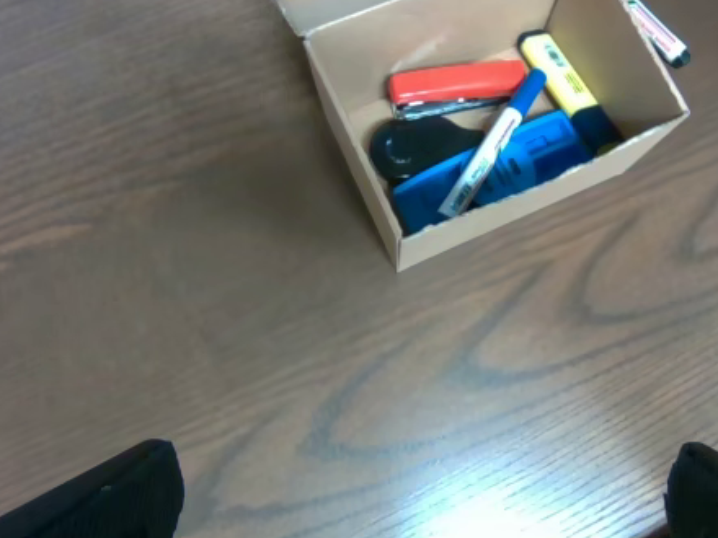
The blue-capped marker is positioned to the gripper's right.
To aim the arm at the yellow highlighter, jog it 108 mm right and 31 mm up.
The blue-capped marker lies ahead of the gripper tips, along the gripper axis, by 294 mm.
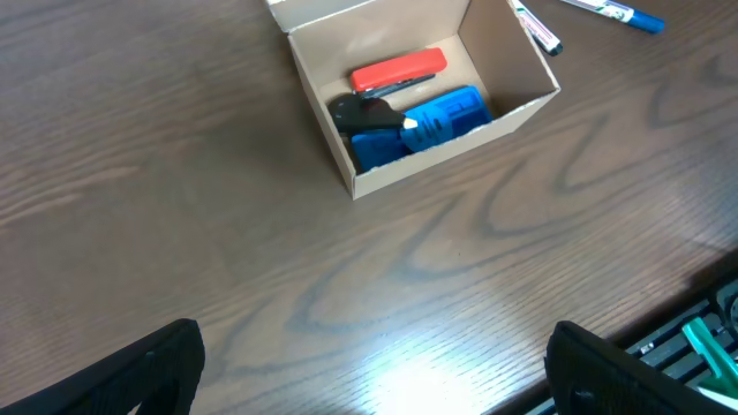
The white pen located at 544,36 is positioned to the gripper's right.
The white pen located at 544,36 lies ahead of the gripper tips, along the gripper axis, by 385 mm.
